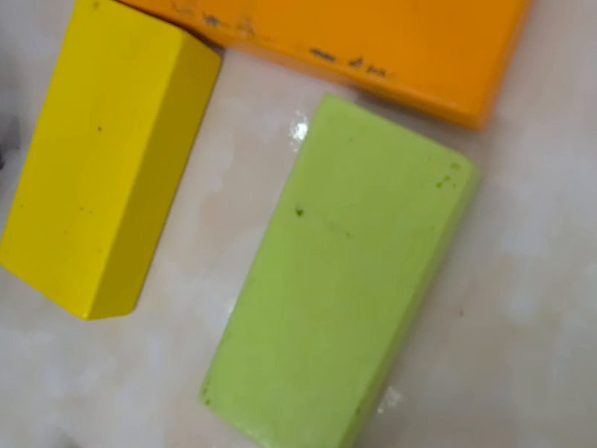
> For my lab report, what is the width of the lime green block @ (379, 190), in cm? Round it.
3
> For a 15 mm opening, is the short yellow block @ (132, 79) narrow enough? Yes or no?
no
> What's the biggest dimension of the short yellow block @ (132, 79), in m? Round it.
0.06
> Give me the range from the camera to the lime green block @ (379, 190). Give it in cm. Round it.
9
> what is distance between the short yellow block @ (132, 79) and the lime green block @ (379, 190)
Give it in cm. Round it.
6
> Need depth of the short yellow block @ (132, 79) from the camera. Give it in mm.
102
